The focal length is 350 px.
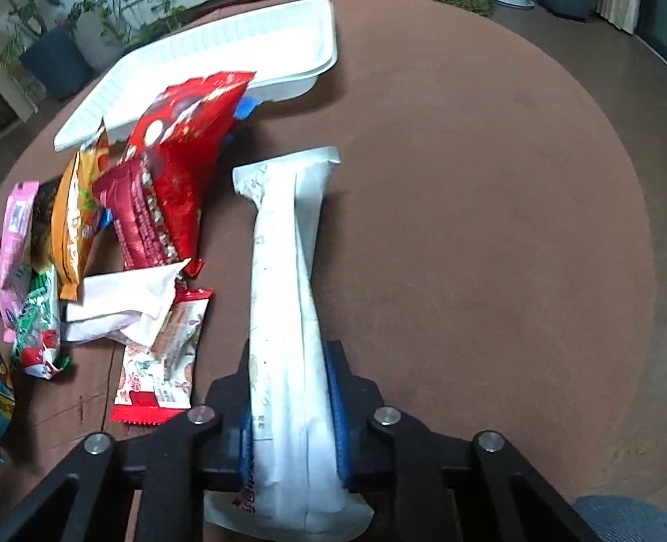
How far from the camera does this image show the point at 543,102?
0.654ft

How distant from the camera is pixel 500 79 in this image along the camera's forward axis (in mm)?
219

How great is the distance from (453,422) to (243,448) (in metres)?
0.09

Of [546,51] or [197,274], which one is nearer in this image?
[197,274]

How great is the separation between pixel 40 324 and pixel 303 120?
222mm

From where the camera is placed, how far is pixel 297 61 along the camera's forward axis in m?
0.27

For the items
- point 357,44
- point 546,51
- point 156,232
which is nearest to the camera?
point 156,232

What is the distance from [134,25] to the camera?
156.5cm

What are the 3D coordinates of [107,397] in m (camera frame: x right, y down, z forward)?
(-0.115, 0.068, 0.142)

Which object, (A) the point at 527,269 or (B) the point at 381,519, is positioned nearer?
(B) the point at 381,519

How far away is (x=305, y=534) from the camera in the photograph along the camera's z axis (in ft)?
0.23

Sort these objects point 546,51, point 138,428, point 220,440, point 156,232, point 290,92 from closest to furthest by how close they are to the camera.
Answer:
point 220,440, point 138,428, point 156,232, point 290,92, point 546,51

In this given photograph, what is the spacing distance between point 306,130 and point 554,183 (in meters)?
0.16

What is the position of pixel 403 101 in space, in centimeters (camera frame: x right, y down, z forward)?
(5.2, -11.8, 21.8)

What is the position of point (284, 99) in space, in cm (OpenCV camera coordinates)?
(-3.5, -13.3, 24.2)

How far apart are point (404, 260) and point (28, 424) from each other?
0.806 feet

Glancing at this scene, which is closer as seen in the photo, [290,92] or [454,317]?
[454,317]

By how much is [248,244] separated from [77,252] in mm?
106

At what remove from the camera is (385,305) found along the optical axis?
148mm

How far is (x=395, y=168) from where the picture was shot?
0.19 metres

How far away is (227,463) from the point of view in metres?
0.06

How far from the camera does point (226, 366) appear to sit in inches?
5.68

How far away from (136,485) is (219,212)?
6.28 inches
